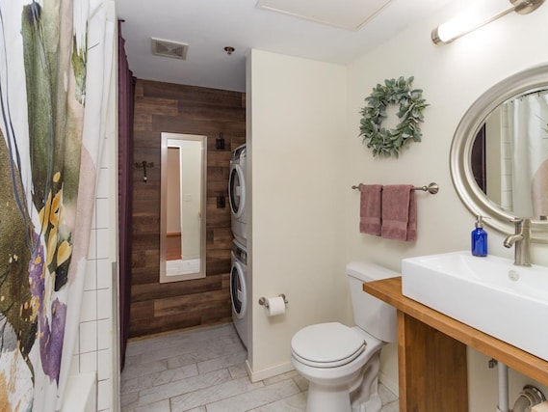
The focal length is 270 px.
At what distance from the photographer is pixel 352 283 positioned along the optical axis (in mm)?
1793

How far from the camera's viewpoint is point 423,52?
160cm

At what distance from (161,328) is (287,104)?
90.6 inches

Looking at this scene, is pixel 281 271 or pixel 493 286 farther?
pixel 281 271

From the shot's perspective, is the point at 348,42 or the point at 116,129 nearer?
the point at 116,129

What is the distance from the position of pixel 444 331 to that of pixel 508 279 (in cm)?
40

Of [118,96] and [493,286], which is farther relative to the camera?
[118,96]

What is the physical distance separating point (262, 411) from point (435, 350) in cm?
108

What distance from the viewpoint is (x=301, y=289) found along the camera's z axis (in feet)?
6.93

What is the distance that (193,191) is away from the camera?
105 inches

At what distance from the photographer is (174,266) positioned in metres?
2.63

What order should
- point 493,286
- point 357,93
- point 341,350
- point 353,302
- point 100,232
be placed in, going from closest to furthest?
point 493,286 → point 100,232 → point 341,350 → point 353,302 → point 357,93

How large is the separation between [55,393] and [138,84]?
7.91ft

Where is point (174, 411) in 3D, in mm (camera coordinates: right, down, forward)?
(-605, 1252, 1680)

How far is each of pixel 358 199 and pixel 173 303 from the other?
196cm

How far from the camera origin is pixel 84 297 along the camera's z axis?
3.88 ft

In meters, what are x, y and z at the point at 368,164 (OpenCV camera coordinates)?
(0.69, -0.30, 2.01)

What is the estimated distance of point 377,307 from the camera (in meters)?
1.63

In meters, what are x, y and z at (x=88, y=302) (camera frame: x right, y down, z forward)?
(-0.80, 0.41, 1.19)

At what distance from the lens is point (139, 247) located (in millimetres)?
2522

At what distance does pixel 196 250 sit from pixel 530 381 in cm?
243

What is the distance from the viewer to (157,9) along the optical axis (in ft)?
5.04

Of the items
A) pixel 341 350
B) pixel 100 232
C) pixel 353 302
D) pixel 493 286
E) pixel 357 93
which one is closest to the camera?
pixel 493 286
